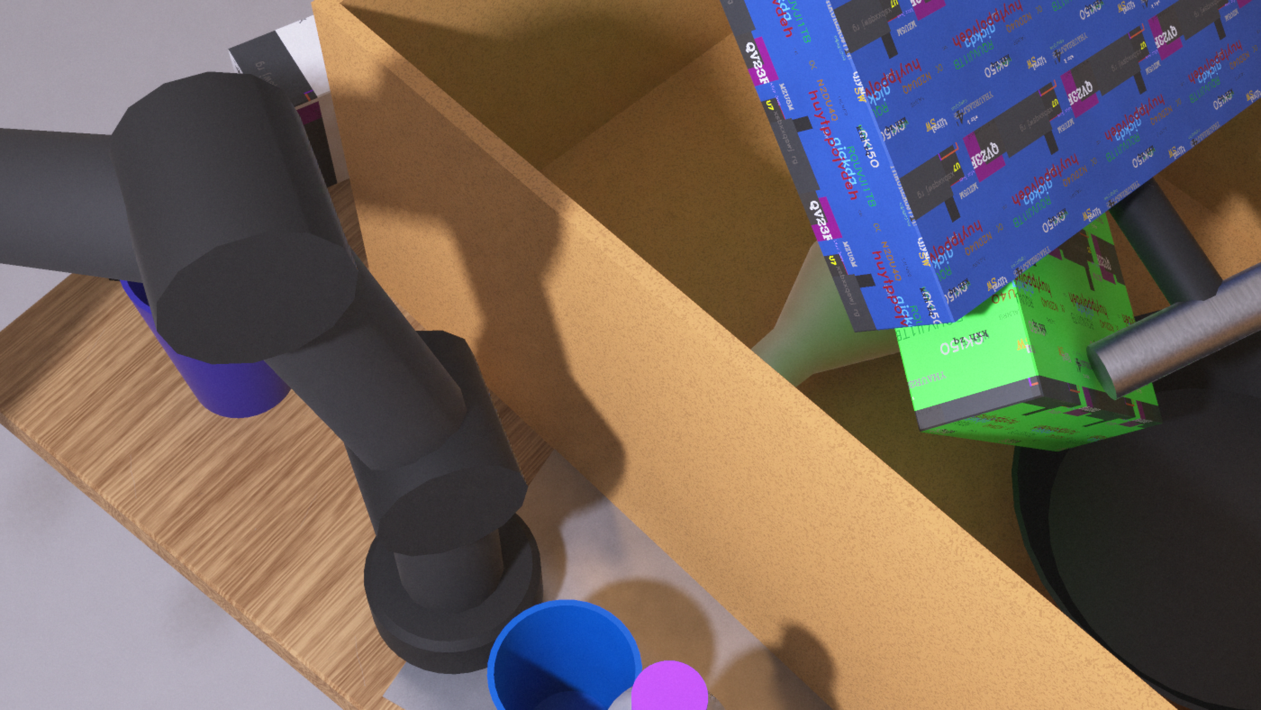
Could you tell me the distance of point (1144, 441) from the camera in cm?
89.9

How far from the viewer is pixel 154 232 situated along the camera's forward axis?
533 mm

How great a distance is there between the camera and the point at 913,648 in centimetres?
70.7

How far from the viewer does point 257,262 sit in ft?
1.737

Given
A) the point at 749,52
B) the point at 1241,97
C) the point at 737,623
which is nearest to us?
the point at 749,52

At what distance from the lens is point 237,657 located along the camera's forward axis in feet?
5.780

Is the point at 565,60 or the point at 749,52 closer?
the point at 749,52

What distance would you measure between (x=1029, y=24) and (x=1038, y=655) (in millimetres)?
265

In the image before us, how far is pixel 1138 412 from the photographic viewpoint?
2.637 ft

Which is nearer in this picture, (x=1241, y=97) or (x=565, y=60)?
(x=1241, y=97)

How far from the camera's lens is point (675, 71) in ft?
3.442

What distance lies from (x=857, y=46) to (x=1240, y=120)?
1.250ft

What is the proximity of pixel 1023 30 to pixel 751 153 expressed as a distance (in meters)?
0.325

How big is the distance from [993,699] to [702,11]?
50.4 centimetres

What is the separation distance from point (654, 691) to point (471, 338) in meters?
0.298

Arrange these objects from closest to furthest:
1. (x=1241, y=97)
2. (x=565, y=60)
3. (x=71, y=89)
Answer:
(x=1241, y=97), (x=565, y=60), (x=71, y=89)

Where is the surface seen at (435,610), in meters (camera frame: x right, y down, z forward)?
(-0.095, 0.124, 0.810)

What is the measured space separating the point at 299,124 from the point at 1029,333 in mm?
310

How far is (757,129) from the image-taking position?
3.363 ft

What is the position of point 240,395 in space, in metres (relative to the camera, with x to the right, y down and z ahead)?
(-0.208, 0.022, 0.891)

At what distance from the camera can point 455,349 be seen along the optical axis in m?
0.724

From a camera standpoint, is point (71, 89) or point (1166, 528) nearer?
point (1166, 528)

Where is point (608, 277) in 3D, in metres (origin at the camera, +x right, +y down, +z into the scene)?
(-0.009, -0.033, 0.715)
